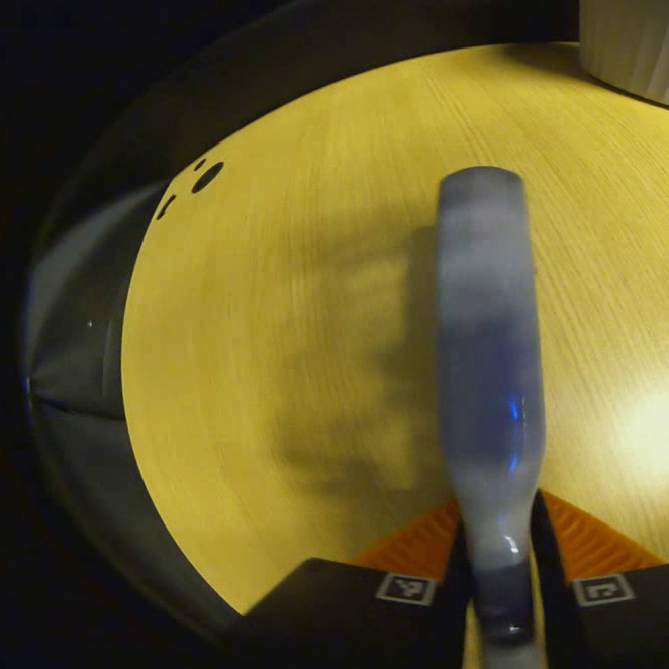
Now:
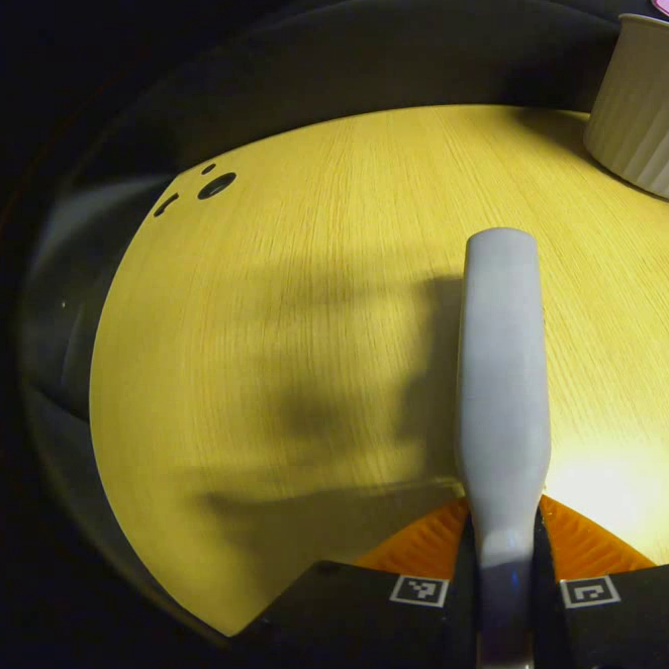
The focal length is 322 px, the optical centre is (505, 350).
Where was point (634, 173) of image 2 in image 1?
[641, 90]
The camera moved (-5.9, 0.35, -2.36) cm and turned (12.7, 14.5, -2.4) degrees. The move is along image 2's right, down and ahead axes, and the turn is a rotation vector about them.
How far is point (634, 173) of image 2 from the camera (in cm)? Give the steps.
Same point in image 1: (641, 90)
Lens distortion: too large to triangulate
Depth by eye: about 26.3 cm
